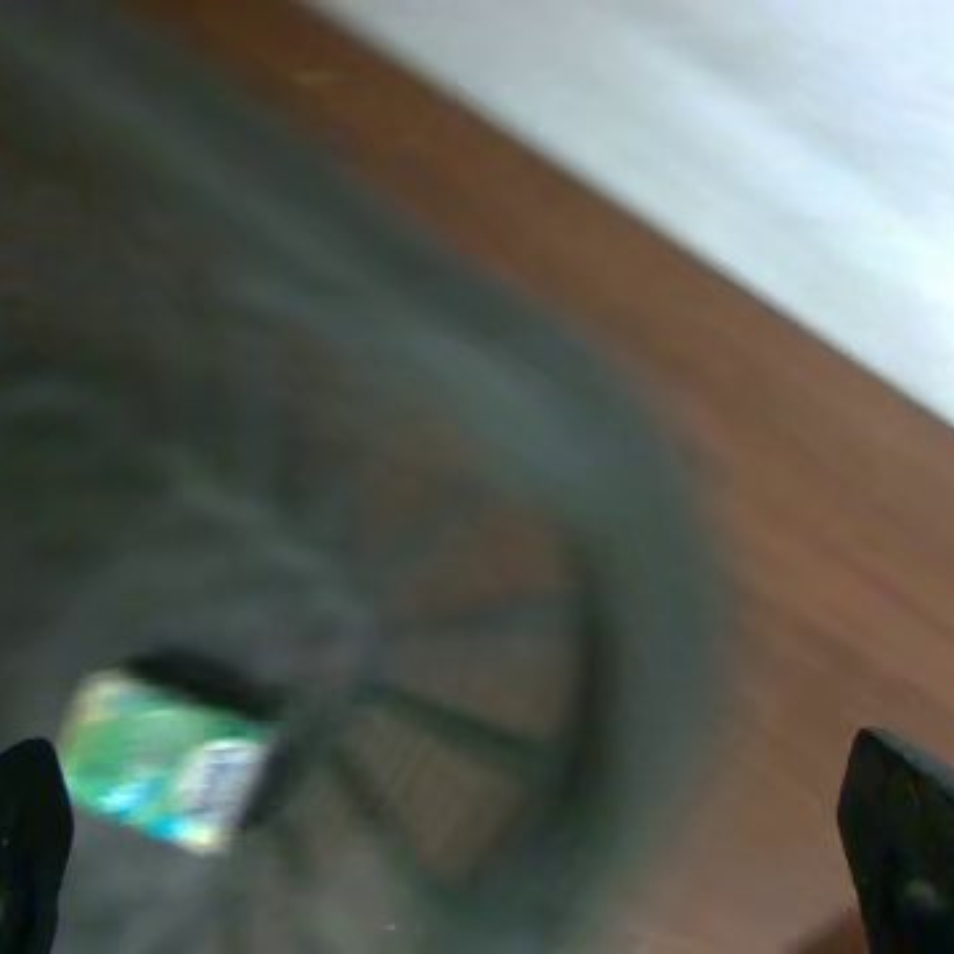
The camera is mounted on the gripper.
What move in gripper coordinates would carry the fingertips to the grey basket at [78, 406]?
left by 17.9 cm, down by 7.3 cm, forward by 30.3 cm
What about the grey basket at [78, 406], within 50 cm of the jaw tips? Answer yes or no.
yes
